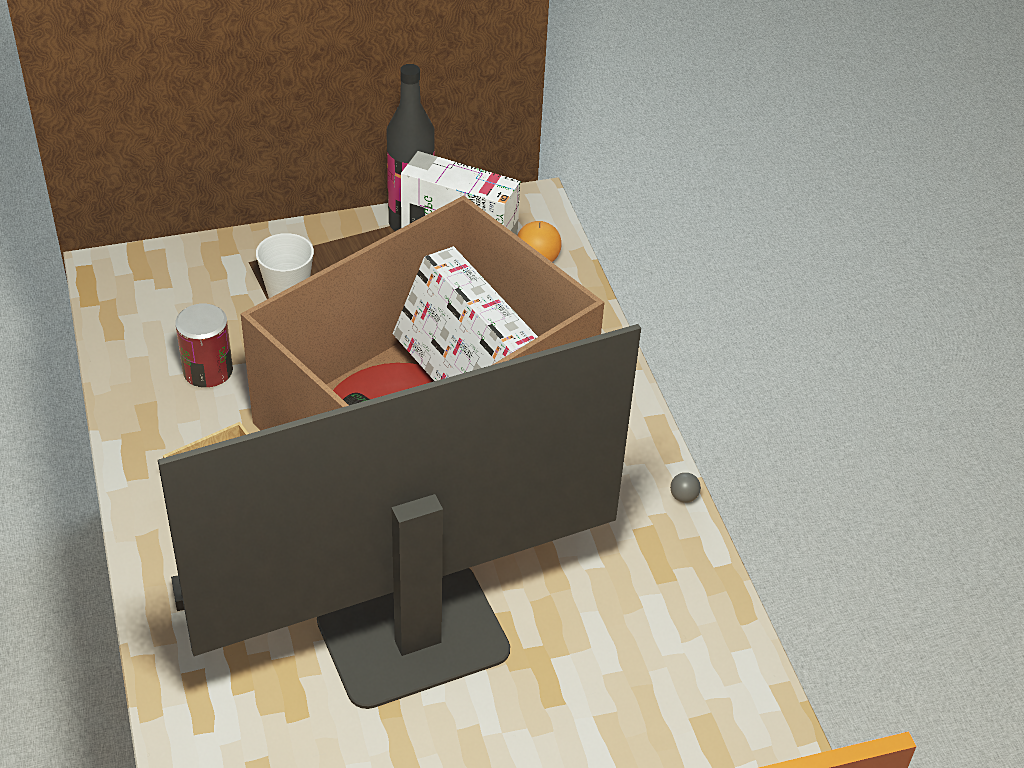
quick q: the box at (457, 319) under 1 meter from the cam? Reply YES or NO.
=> NO
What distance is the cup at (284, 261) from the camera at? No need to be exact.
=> roughly 2.6 meters
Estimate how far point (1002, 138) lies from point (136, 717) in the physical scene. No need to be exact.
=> roughly 3.0 meters
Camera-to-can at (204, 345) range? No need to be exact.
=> roughly 2.3 meters
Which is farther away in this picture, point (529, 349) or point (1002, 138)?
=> point (1002, 138)
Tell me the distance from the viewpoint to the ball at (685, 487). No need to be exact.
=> roughly 2.3 meters
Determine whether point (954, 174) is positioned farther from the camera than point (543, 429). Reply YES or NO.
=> YES
